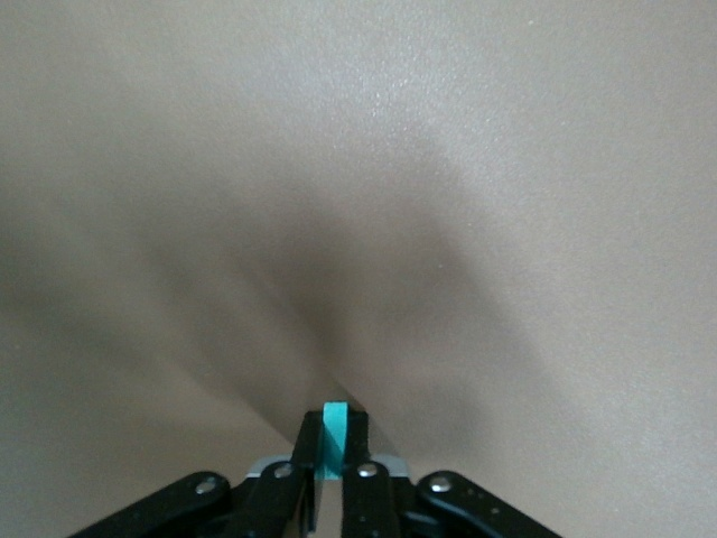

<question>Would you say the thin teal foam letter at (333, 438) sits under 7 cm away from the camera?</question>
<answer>no</answer>
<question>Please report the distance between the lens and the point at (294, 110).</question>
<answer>approximately 13.2 cm</answer>
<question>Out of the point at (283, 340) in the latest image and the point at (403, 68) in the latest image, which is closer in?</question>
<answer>the point at (403, 68) in the latest image</answer>
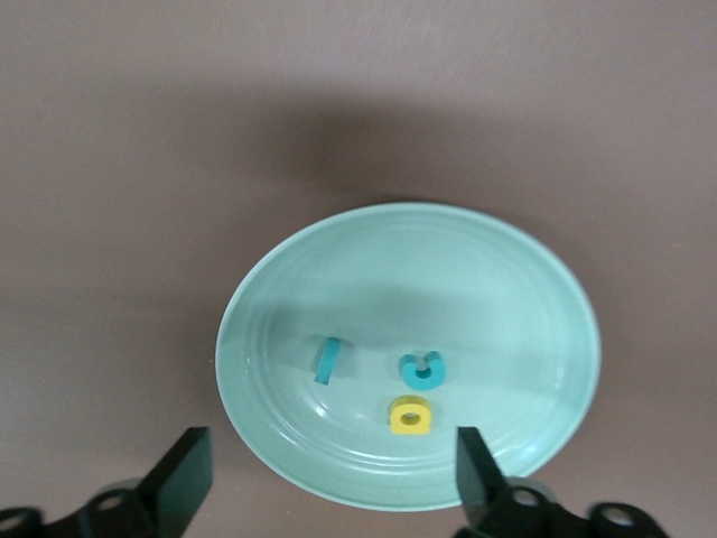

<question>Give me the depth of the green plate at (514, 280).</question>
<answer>approximately 21.9 cm</answer>
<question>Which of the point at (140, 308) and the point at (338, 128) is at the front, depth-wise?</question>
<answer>the point at (338, 128)</answer>
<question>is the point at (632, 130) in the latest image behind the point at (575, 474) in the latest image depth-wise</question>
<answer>no</answer>
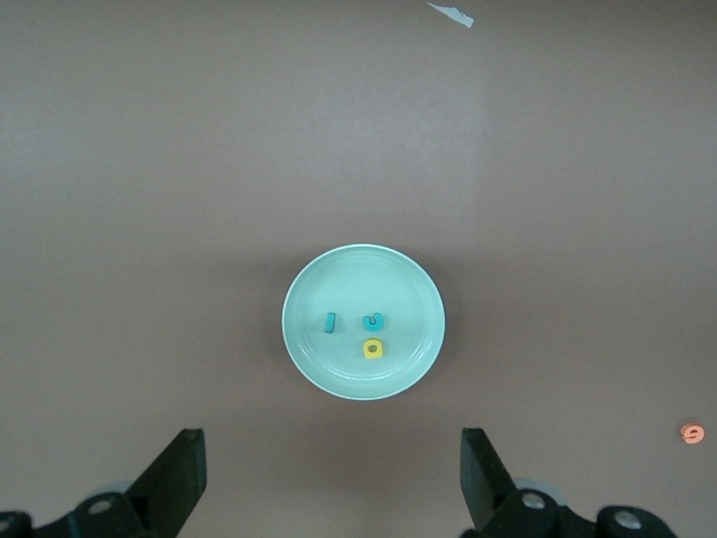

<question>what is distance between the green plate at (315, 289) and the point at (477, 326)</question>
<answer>approximately 21.0 cm</answer>
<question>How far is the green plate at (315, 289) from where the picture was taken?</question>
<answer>approximately 53.9 cm</answer>
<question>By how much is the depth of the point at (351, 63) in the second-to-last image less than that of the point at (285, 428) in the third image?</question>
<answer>39.6 cm</answer>
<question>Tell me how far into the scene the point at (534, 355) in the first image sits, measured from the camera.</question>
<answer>approximately 15.0 cm</answer>
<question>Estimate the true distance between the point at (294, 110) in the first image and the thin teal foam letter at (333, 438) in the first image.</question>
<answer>approximately 10.7 cm</answer>
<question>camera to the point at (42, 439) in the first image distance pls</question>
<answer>approximately 16.0 cm</answer>
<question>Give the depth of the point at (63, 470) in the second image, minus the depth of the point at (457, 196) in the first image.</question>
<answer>15.6 cm</answer>
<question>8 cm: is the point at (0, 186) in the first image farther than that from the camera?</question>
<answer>yes</answer>
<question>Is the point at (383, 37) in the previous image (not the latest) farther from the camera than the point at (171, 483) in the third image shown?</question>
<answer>yes</answer>
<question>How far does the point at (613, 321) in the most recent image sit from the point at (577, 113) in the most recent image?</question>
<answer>approximately 25.9 cm</answer>
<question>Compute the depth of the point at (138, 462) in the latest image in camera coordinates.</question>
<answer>approximately 59.3 cm</answer>
